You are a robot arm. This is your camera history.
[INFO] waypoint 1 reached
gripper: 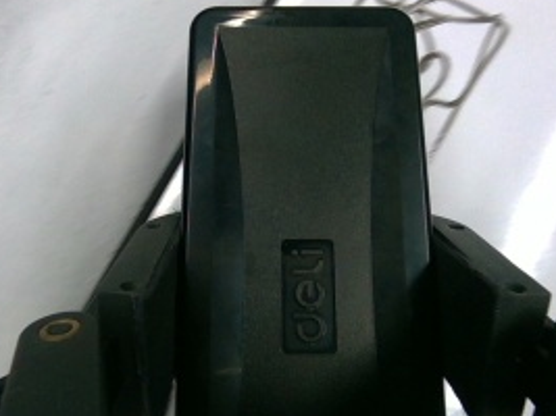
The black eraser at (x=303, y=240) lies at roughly 3.1 in from the camera.
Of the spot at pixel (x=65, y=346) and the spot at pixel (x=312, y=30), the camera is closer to the spot at pixel (x=65, y=346).
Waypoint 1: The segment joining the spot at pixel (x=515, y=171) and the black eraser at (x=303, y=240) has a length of 3.0 in.
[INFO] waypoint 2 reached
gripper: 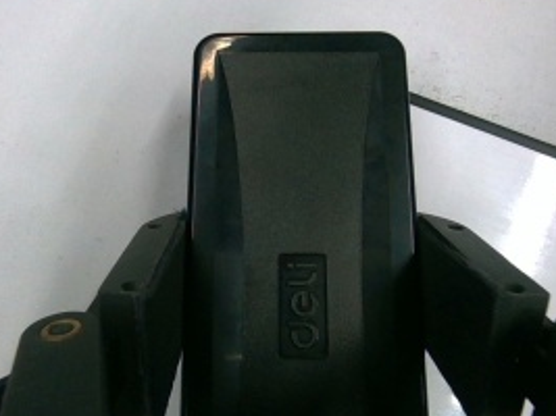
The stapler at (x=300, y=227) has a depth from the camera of 3.3 in.
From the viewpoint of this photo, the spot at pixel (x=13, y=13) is 5.9 in away.
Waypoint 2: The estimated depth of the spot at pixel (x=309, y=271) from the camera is 3.3 in.
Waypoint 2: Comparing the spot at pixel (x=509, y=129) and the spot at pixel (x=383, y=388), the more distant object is the spot at pixel (x=509, y=129).
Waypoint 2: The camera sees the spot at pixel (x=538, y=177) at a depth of 5.1 in.
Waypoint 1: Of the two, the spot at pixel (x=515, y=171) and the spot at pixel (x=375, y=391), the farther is the spot at pixel (x=515, y=171).
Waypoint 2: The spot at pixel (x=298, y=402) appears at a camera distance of 3.1 in.
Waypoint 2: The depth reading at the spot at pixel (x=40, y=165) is 5.5 in.
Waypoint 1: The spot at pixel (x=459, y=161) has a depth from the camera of 4.9 in.
